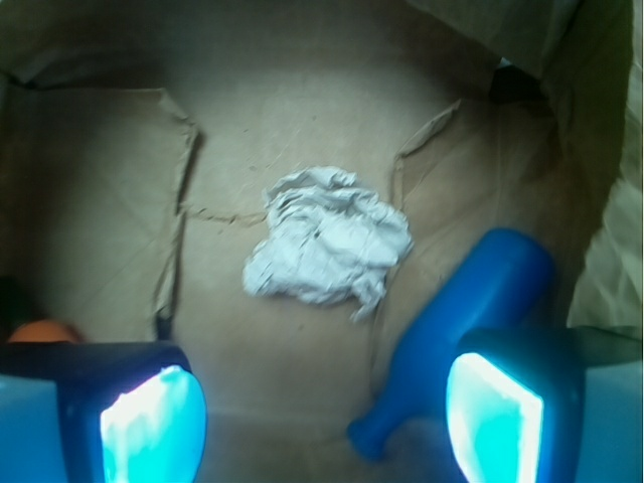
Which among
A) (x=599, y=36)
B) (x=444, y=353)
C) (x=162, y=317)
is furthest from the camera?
(x=162, y=317)

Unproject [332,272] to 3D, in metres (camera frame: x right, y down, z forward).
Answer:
(0.010, 0.010, 0.130)

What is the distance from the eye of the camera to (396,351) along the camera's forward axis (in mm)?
143

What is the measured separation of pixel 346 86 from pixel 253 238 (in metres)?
0.09

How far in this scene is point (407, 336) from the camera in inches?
5.62

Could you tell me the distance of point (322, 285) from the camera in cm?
13.0

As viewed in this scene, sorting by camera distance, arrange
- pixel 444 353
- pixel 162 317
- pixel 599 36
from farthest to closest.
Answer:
pixel 162 317 > pixel 444 353 > pixel 599 36

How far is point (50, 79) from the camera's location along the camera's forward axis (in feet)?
0.52

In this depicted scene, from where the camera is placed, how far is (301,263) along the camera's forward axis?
130mm

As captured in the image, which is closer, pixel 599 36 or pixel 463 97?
pixel 599 36

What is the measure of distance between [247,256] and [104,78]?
11.8cm

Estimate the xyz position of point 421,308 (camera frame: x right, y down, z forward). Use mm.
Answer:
(56, 30, 160)

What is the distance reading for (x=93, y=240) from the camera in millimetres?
165

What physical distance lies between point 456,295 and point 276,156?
0.345 feet

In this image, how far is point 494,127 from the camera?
15.4cm

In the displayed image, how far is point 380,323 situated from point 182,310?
0.323ft

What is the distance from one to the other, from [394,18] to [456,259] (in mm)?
119

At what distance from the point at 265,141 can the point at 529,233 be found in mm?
134

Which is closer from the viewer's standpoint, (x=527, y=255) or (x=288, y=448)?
(x=527, y=255)

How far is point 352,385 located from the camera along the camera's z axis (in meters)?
0.16

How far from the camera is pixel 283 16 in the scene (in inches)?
6.07

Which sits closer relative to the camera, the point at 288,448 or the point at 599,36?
the point at 599,36

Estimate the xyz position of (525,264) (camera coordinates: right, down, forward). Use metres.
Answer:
(0.089, 0.007, 0.130)
